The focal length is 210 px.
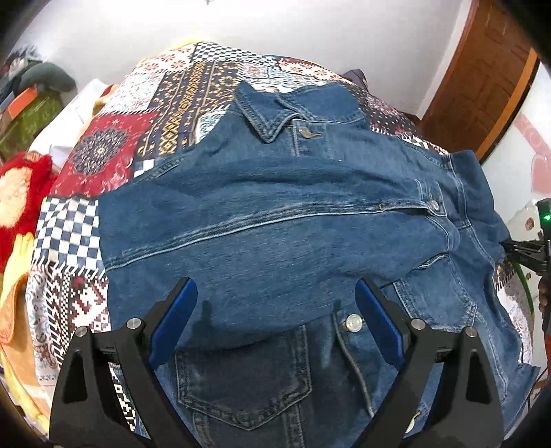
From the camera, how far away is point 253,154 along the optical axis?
224 mm

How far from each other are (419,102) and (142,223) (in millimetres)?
2416

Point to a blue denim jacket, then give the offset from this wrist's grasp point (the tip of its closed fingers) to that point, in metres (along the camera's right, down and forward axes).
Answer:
(276, 214), offset (0.000, -0.042, 0.058)

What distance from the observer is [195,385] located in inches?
4.91

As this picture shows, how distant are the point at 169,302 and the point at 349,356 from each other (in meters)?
0.133

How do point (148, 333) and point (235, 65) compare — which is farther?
point (235, 65)

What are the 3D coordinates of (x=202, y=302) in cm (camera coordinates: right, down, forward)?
(-6.2, 6.7, 16.1)

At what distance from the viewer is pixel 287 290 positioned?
16.5cm

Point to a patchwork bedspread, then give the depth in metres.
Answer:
(165,114), 0.305 metres

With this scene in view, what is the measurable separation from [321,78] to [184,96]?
371 millimetres

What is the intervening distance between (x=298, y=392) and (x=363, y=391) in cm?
4.9

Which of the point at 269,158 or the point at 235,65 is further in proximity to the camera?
the point at 235,65

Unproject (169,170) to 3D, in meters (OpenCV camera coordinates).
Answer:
(-0.130, -0.063, 0.227)

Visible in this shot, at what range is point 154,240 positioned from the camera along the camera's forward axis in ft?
0.597

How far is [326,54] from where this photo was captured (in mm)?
1098

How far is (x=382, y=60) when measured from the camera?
1136 mm

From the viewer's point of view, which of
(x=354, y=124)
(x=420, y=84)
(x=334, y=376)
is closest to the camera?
(x=334, y=376)

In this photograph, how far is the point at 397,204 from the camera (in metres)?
0.213

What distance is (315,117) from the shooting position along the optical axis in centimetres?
24.3
